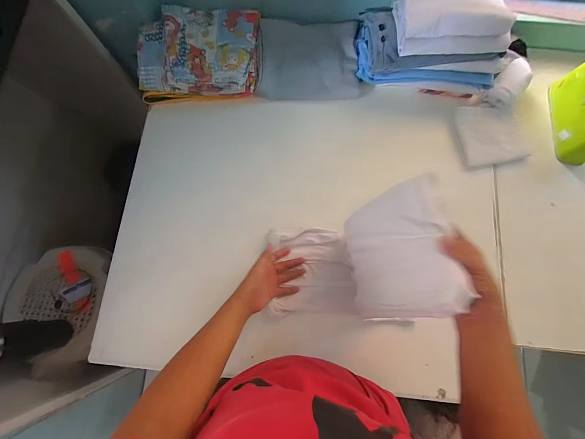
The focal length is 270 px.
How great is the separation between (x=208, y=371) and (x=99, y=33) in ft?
2.427

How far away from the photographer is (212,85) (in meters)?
0.595

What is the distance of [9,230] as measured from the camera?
2.459 ft

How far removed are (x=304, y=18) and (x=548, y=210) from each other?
71.4 cm

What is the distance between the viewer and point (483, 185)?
22.83 inches

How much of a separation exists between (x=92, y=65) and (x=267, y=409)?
3.653 feet

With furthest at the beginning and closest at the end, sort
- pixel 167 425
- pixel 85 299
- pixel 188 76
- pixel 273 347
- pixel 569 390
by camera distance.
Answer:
pixel 569 390, pixel 85 299, pixel 188 76, pixel 273 347, pixel 167 425

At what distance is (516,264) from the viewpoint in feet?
2.228

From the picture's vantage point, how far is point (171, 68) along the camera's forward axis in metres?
0.580

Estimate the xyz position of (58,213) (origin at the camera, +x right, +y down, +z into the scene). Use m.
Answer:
(-0.778, -0.019, 0.903)

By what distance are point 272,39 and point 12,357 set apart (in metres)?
0.982

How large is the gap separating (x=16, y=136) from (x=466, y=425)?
112.4 cm

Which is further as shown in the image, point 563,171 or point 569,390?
point 569,390

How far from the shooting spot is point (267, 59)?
646 mm

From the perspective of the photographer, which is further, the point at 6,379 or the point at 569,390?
the point at 569,390

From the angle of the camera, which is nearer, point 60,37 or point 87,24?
point 87,24

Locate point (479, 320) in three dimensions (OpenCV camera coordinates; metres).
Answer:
(0.213, 0.116, 0.310)

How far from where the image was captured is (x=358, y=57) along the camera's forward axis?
0.616 meters

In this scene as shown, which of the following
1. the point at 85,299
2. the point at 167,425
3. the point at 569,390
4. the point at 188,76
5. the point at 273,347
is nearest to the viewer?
the point at 167,425

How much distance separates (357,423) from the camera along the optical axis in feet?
0.799

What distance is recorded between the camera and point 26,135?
0.760 metres

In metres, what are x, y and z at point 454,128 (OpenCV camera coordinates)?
(0.364, -0.204, 0.610)

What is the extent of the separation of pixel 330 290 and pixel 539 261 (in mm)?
514
